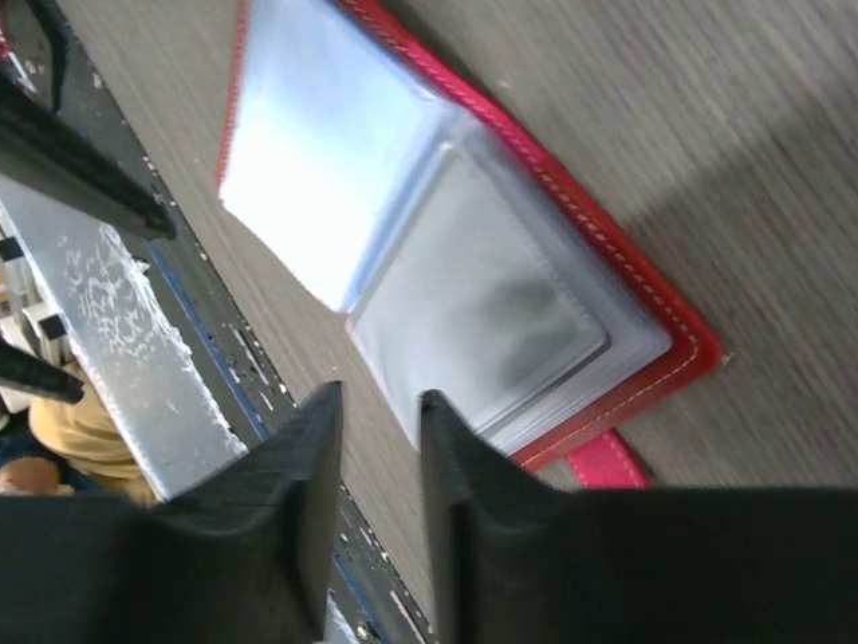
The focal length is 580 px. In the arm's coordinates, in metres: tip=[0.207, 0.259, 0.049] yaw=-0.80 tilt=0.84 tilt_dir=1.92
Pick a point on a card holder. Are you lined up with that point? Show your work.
Card holder: pixel (416, 208)
Spot straight below the gripper: (451, 354)
Gap right in the image ≈ -0.015 m
Gap up in the image ≈ 0.040 m
Image right, in the arm's axes = (cos(yaw), sin(yaw)) = (cos(-0.80), sin(-0.80)) = (0.697, -0.717)
Image up, in the arm's axes = (-sin(yaw), cos(yaw)) = (0.717, 0.697)
Move = gap right × image right + gap up × image up = -0.015 × (0.697, -0.717) + 0.040 × (0.717, 0.697) = (0.018, 0.039) m
Target = tip + move = (0.207, 0.259) + (0.018, 0.039) = (0.225, 0.298) m
Length of the move = √(0.018² + 0.039²) = 0.043 m
Lined up (within 0.02 m)? 0.043 ≥ 0.02, so no
